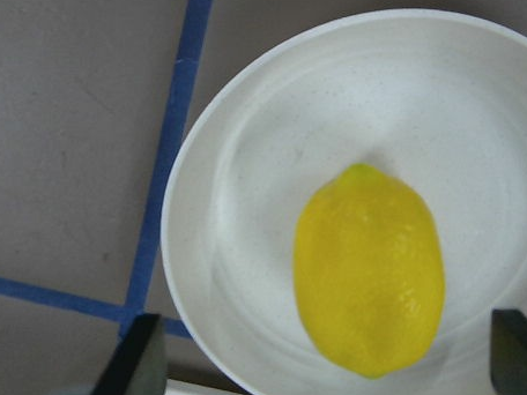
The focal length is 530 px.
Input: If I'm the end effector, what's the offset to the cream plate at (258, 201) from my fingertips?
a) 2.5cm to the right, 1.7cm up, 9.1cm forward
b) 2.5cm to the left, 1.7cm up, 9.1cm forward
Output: b
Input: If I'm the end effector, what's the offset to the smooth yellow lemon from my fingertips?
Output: 1.8cm to the right, 0.6cm up, 3.3cm forward
